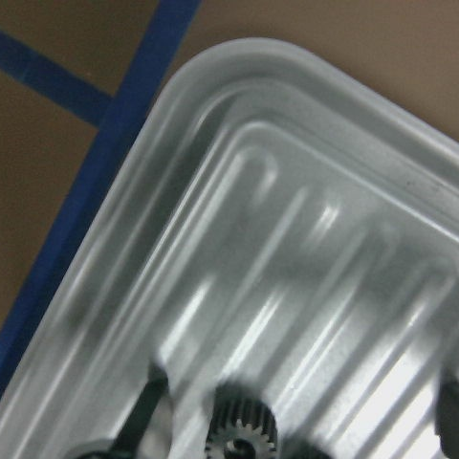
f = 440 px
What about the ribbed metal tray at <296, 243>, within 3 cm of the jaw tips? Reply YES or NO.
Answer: NO
